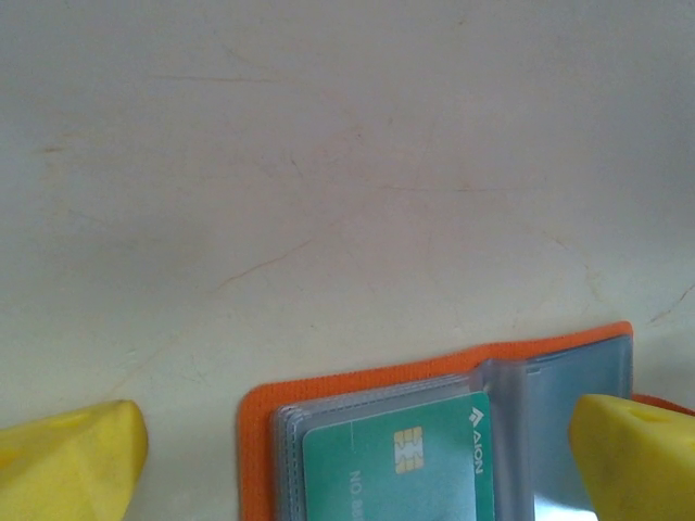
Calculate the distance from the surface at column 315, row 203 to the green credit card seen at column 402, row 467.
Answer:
My estimate is 7.1 centimeters.
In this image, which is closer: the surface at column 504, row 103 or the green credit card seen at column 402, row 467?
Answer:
The green credit card seen at column 402, row 467 is closest.
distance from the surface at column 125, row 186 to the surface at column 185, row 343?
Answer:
Approximately 3.7 centimeters.
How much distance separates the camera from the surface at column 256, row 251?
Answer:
Around 10.4 centimeters.
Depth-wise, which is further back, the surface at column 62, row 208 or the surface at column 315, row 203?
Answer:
That would be the surface at column 315, row 203.
